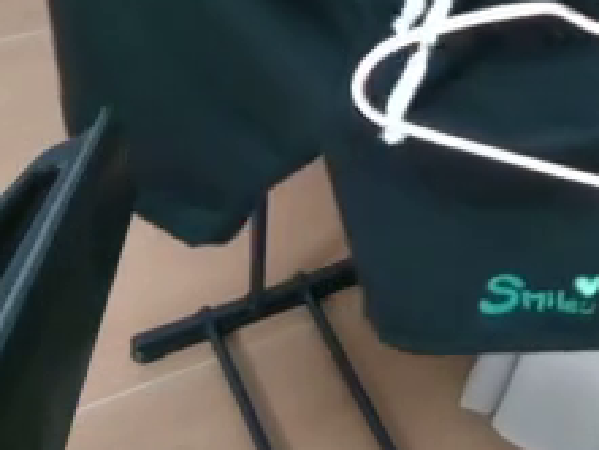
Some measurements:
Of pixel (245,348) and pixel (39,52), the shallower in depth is pixel (245,348).
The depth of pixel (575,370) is one thousand fifty-three millimetres.
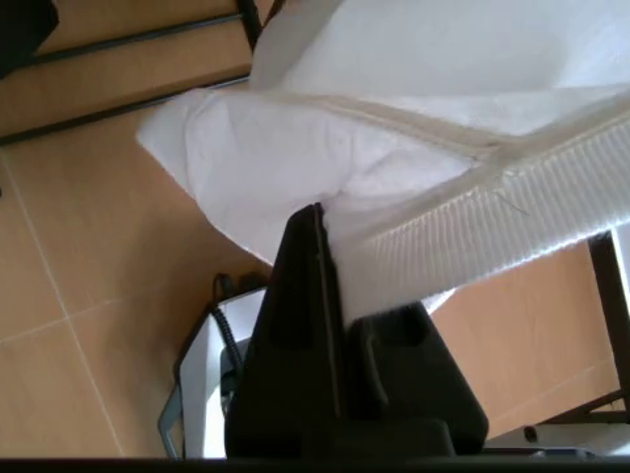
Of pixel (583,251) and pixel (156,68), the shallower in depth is pixel (156,68).
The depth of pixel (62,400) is one thousand fourteen millimetres.
